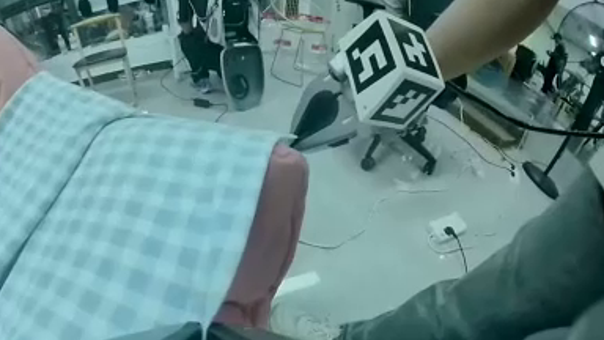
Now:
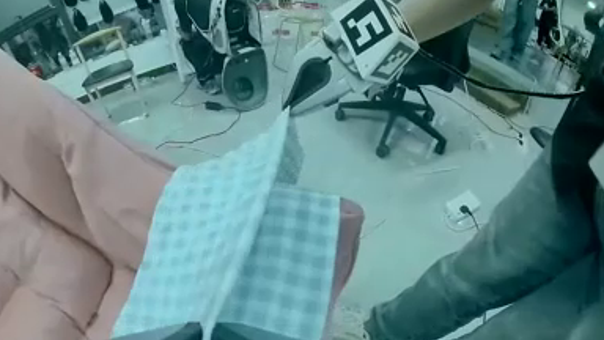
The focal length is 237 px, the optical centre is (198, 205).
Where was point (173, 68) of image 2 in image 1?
[170, 65]
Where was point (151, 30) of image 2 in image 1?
[154, 24]
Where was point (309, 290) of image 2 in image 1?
[187, 238]
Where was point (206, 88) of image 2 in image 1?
[199, 87]
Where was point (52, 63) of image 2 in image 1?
[51, 45]
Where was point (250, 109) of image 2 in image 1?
[243, 109]
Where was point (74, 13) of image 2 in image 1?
out of view
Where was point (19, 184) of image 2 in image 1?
out of view
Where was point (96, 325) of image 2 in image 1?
[6, 288]
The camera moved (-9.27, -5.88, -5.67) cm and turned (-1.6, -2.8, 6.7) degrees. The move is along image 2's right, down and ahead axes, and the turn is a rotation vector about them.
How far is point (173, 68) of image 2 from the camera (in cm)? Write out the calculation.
Same point in image 1: (170, 65)
Lens distortion: too large to triangulate
Depth by eye ≈ 249.3 cm
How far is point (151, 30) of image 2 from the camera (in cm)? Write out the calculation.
Same point in image 1: (154, 24)
Lens distortion: too large to triangulate
Depth by eye ≈ 233.2 cm
